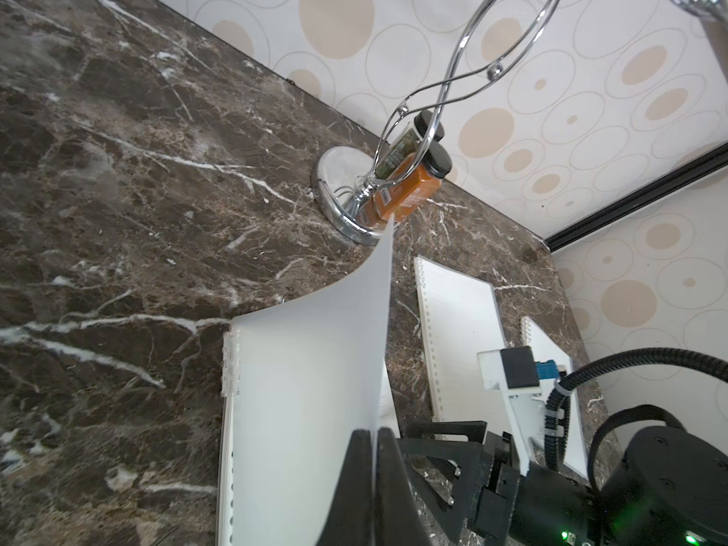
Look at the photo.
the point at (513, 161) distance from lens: 25.8 inches
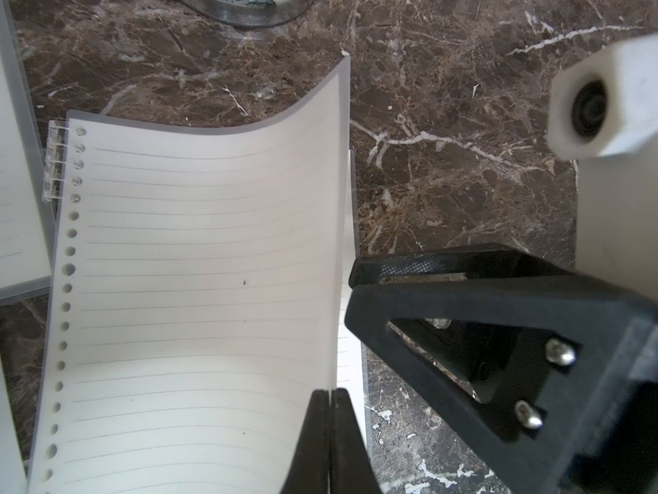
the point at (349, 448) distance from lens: 2.7 inches
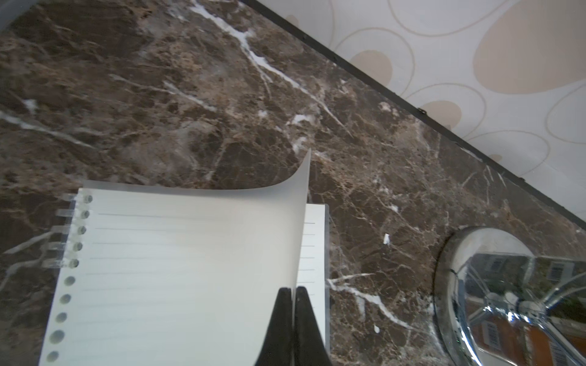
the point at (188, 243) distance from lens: 5.9 inches
